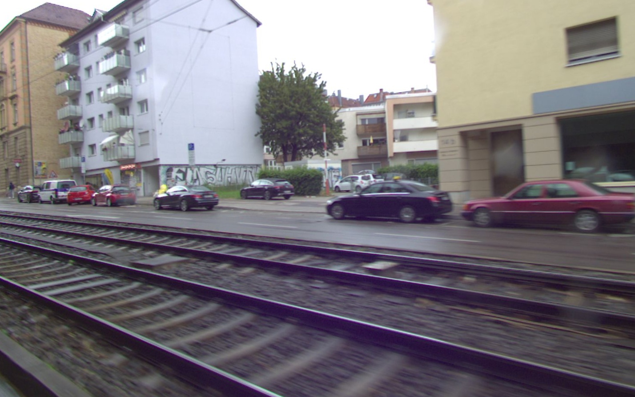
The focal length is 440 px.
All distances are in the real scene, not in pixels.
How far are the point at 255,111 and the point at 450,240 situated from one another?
127 ft

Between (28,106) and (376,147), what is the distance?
40879 millimetres

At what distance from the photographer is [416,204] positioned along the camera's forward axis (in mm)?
15119

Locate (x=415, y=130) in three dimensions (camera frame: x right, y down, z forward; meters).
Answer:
(11.78, -8.04, 53.08)

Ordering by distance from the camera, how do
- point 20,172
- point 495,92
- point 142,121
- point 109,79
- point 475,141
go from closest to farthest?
point 495,92 < point 475,141 < point 142,121 < point 109,79 < point 20,172

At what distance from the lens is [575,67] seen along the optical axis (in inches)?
634

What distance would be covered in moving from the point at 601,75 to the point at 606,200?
6.40 m

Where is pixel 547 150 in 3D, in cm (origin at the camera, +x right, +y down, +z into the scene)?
(877, -179, 1685)

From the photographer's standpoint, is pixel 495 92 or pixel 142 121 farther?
pixel 142 121

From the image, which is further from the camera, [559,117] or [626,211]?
[559,117]

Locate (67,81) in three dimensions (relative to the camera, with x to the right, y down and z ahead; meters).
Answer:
(-26.57, -12.18, 46.76)

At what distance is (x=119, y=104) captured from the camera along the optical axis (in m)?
41.8

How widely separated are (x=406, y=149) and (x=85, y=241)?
45.2 m

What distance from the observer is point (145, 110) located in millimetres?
39080

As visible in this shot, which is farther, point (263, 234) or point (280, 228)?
point (280, 228)

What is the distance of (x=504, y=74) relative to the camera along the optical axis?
17.7 m

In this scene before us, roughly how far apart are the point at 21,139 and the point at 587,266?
56838 millimetres

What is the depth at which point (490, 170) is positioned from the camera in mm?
21689

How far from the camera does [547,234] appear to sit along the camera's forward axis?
12.4 meters

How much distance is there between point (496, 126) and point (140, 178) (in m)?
31.3

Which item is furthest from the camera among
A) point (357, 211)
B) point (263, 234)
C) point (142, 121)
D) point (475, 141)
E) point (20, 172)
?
point (20, 172)

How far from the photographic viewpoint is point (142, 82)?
38.8 m

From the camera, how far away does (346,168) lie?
58123mm
